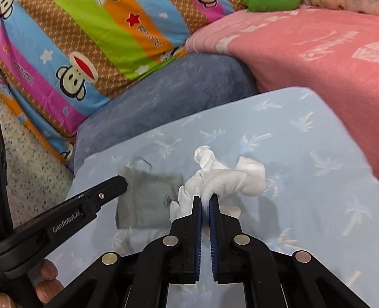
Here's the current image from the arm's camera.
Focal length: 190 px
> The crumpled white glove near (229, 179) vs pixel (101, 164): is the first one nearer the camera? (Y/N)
Y
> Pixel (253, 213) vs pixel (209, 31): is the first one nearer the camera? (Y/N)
Y
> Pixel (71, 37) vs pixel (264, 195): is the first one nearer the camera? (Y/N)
N
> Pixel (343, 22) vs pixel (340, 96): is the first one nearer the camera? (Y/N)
N
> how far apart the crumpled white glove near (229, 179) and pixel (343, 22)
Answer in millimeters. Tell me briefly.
The estimated distance from pixel (343, 22) to the crumpled white glove near (229, 179) is 758 mm.
